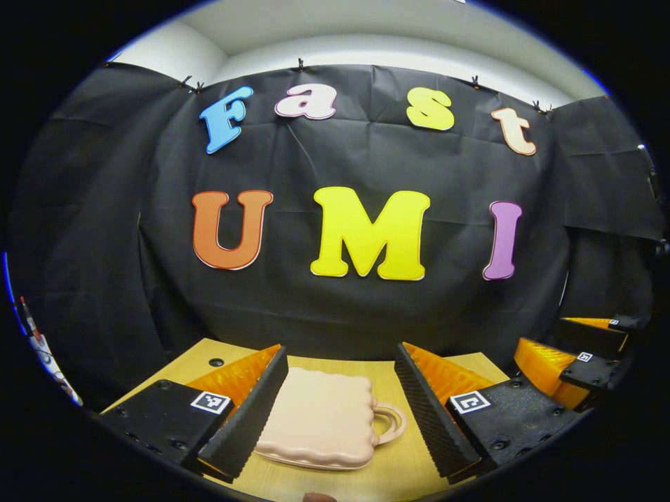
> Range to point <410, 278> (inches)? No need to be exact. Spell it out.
twenty-six inches
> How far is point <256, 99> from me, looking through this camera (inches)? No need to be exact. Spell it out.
twenty-six inches
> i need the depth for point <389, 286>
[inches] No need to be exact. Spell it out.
twenty-six inches
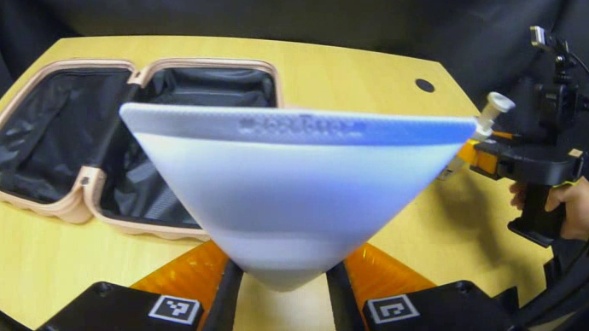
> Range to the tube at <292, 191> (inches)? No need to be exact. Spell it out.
two inches
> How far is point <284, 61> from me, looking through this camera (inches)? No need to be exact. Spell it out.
twenty-two inches
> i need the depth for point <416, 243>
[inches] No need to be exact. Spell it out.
fourteen inches
